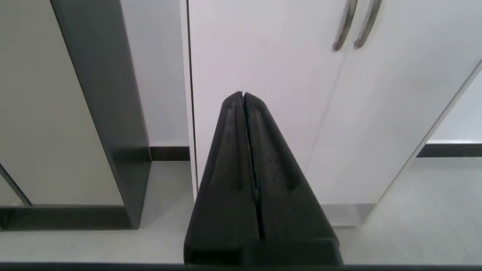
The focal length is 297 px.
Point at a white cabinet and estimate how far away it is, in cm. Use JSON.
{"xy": [265, 40], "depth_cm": 44.0}
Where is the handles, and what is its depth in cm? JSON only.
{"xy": [348, 20], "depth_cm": 41.2}
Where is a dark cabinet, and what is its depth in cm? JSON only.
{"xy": [87, 85], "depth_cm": 51.3}
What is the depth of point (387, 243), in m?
0.87
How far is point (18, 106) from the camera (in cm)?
53.0
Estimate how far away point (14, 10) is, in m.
0.41
